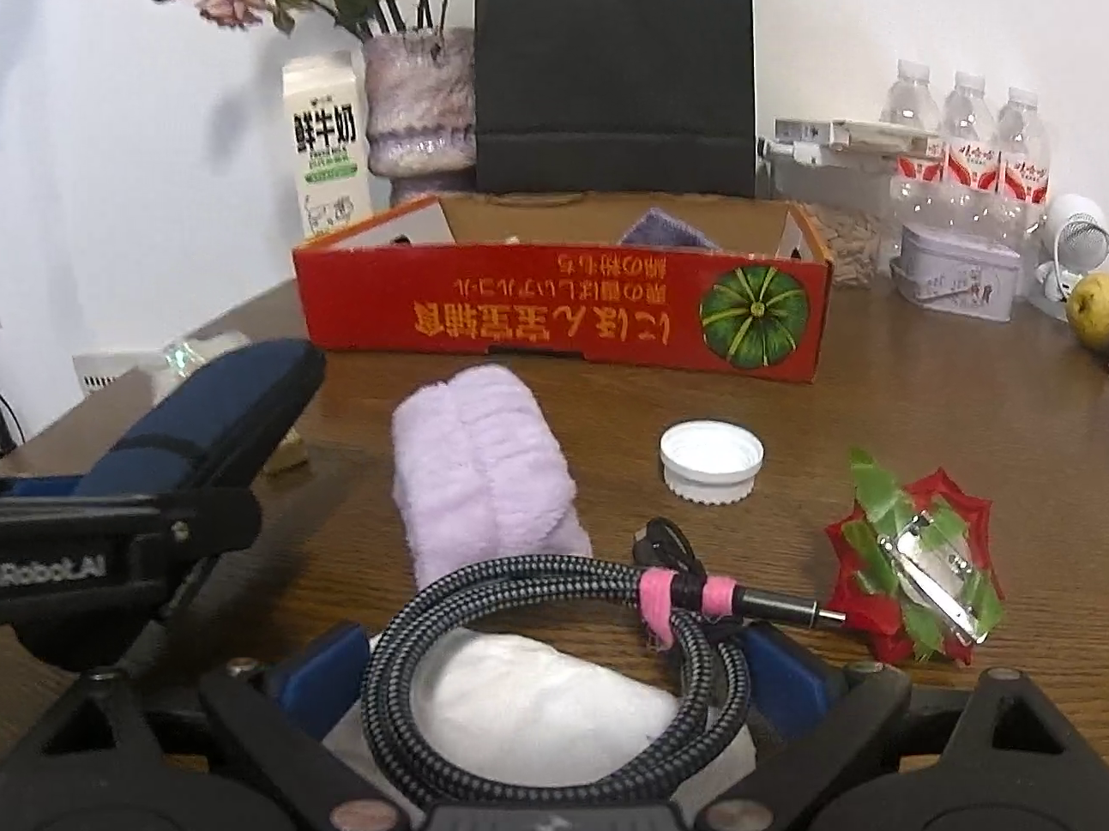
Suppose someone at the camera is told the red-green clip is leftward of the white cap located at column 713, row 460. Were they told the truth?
no
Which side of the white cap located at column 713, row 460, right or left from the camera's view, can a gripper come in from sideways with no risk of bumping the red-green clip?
left
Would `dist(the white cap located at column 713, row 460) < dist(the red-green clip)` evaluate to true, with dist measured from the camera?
no
